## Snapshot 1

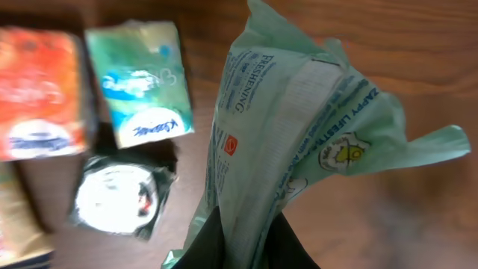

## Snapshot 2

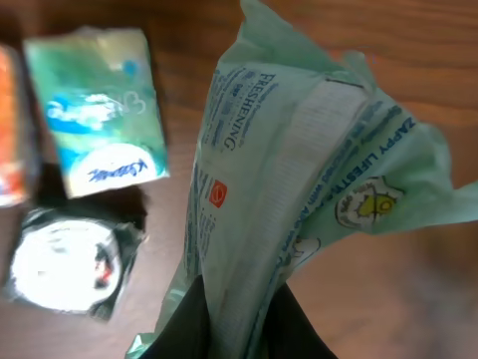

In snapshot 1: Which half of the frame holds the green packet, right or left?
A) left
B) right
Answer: A
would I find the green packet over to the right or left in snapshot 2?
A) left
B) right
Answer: A
